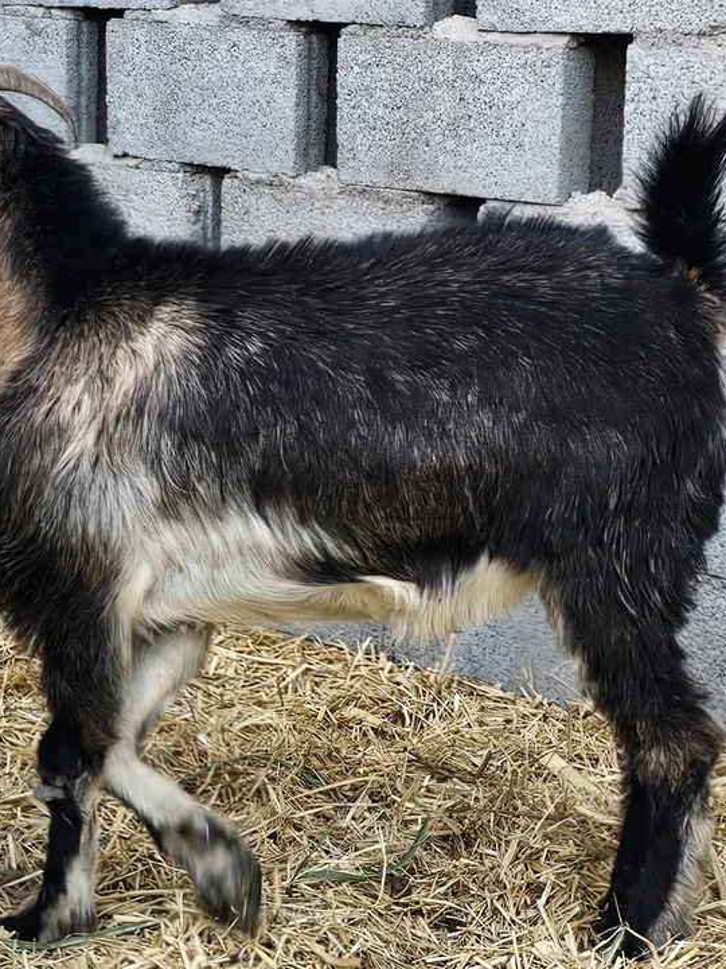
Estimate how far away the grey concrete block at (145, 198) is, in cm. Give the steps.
Endpoints: (72, 155), (218, 190)
Real size ≈ 39.9 cm
Apparent size = √((218 - 72)² + (190 - 155)²) = 150 px
Focal length ≈ 2000 px
Distance = focal length · real size / apparent size = 2000 · 39.9 / 150 = 532.0 cm
